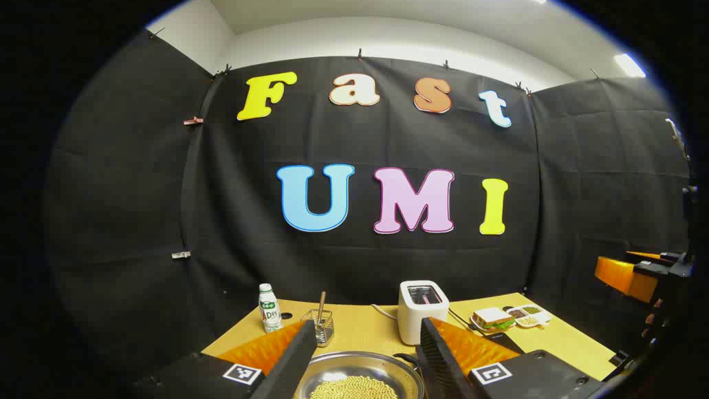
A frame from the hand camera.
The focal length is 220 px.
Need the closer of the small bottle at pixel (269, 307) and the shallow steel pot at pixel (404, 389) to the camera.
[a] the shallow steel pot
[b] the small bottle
a
